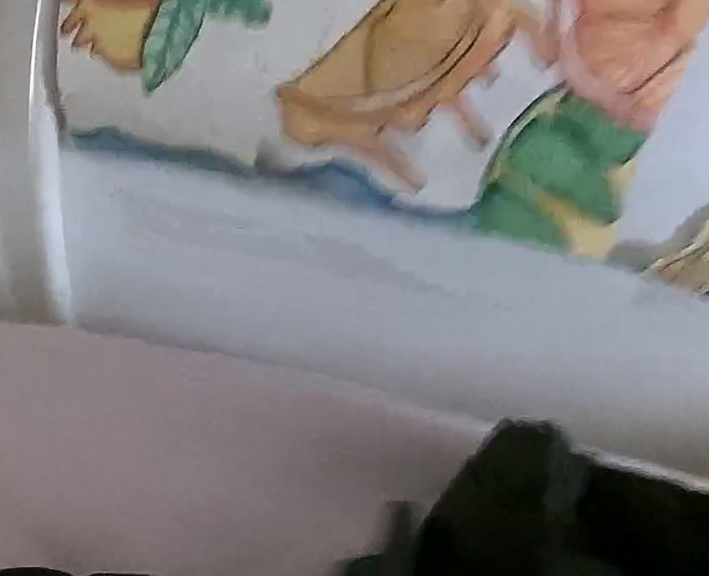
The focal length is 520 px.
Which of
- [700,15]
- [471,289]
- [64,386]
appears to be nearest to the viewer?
[700,15]

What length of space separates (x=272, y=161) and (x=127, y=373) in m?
0.109

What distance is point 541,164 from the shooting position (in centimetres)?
20.6

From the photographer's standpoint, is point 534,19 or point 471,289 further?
point 471,289

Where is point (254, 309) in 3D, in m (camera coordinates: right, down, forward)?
(-0.053, 0.010, 0.268)

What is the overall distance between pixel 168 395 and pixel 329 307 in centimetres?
9.3

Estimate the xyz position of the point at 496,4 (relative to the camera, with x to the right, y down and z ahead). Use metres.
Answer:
(0.046, -0.109, 0.170)

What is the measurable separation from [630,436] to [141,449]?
291 millimetres

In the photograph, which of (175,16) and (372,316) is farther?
(372,316)

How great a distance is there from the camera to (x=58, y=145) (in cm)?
22.1

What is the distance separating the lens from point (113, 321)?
0.283 m

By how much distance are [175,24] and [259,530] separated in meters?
0.196

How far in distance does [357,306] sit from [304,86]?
0.114 m

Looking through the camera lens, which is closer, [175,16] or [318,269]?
[175,16]

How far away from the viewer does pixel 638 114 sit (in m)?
0.188

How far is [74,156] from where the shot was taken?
223 millimetres

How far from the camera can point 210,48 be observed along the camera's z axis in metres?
0.186

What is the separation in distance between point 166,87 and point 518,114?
0.471ft

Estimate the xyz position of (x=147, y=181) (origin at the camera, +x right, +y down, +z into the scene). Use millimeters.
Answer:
(-98, -52, 228)

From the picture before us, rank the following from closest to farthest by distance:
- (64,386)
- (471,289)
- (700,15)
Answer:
(700,15) → (64,386) → (471,289)

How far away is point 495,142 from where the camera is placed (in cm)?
20.2

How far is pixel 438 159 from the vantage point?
0.208 m

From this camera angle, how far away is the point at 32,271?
26.8 centimetres
